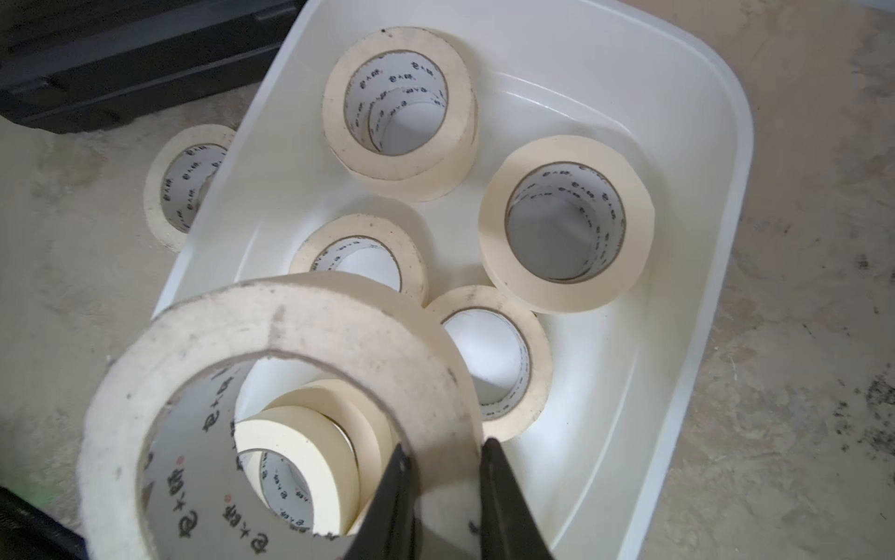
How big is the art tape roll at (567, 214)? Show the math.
True size ≈ 11.5 cm
Edge pixels: (566, 136), (566, 312)
Apparent size = 312 - 136 = 176 px
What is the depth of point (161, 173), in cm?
29.0
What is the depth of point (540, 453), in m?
0.265
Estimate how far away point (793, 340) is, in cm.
26.2
